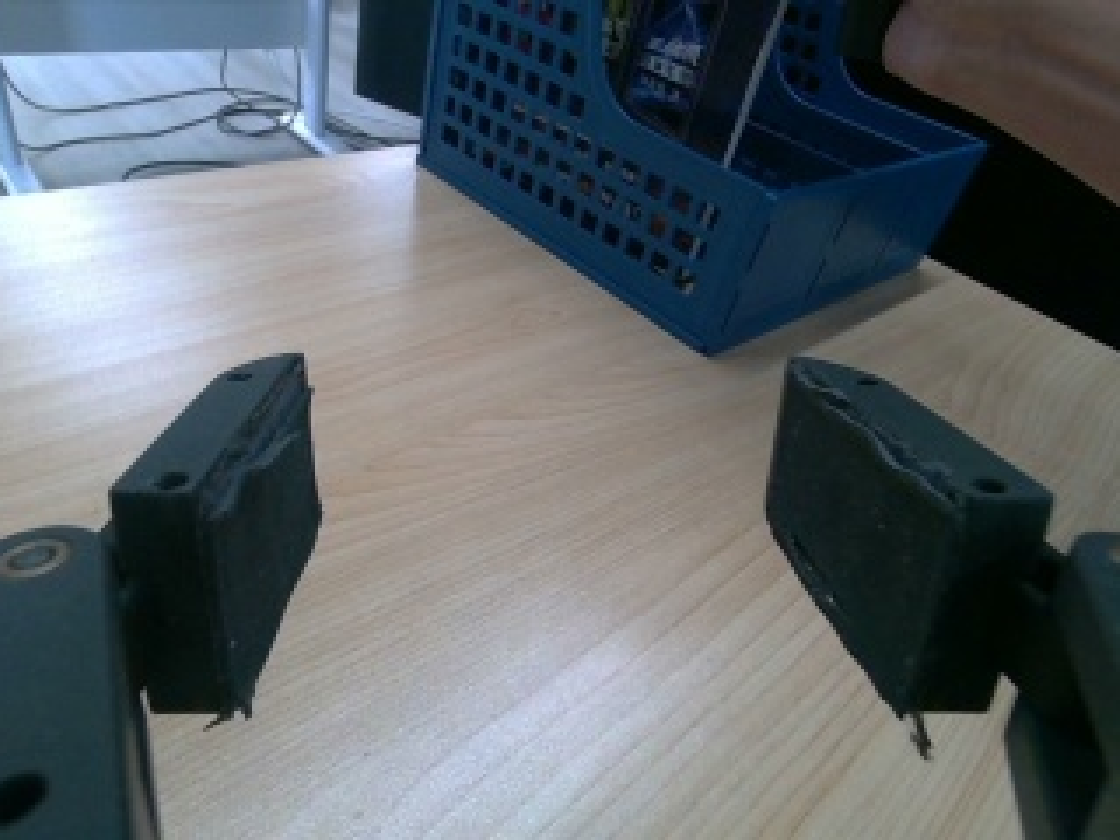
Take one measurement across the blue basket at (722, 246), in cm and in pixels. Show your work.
Actual size ~ 33.4 cm
Edge pixels: (442, 176), (967, 176)
Size in the image = 967 - 442 = 525 px
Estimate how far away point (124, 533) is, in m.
0.07
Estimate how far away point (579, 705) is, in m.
0.23
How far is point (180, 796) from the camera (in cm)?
18.8
